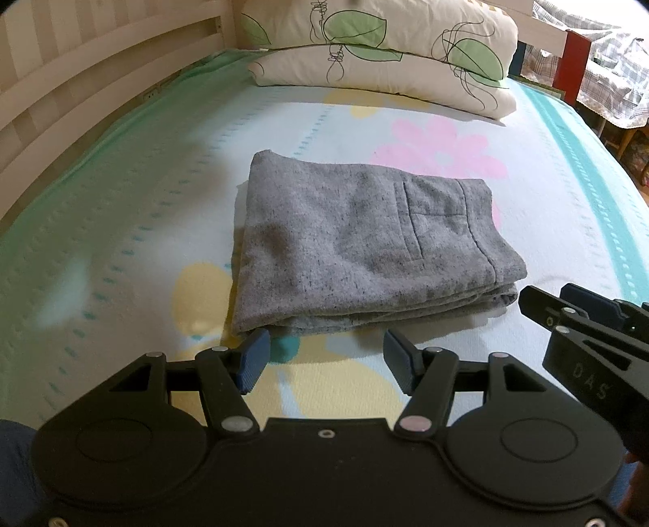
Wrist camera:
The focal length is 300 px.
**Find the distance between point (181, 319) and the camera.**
253 mm

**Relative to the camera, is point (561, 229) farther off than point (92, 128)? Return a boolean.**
False

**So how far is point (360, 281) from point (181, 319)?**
166 mm

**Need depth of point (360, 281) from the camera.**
237 mm

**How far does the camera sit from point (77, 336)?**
233 mm

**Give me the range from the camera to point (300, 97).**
585 mm

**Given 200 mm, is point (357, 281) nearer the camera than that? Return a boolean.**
False

